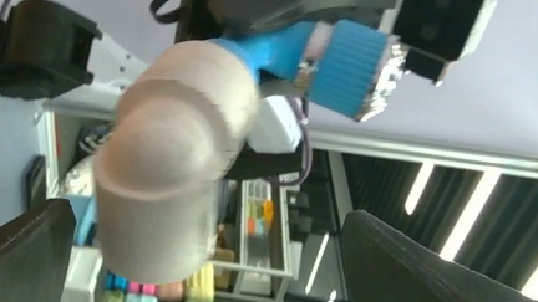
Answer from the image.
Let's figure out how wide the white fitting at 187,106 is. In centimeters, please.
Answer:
3.0cm.
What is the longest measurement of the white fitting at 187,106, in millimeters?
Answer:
70mm.
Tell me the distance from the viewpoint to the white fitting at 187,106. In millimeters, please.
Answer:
140mm.
